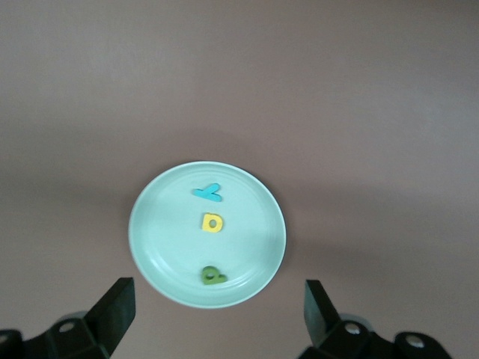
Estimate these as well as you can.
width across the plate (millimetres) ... 198
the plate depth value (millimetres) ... 383
